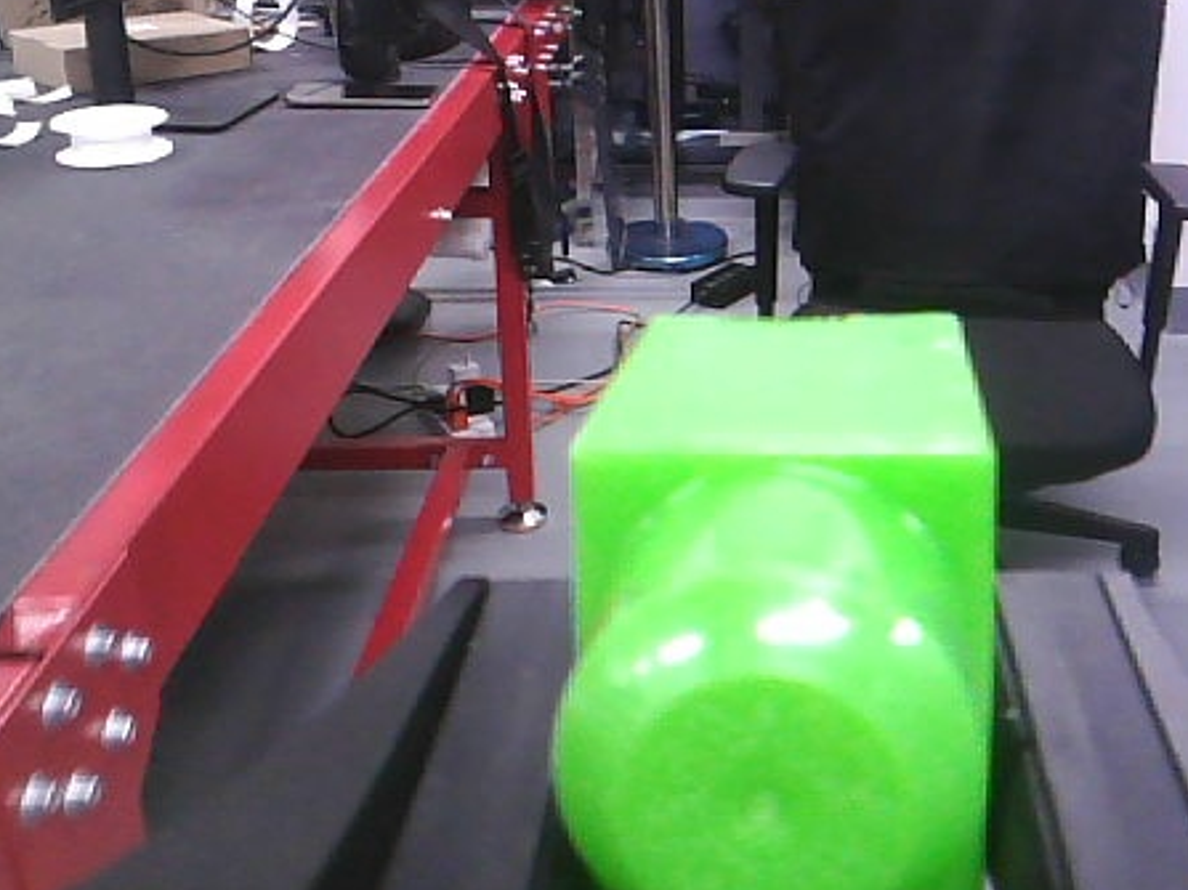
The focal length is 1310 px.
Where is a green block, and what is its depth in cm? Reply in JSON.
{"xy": [777, 508], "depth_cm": 8.7}
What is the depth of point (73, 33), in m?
1.542
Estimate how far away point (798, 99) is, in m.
1.886
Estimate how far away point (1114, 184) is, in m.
1.883
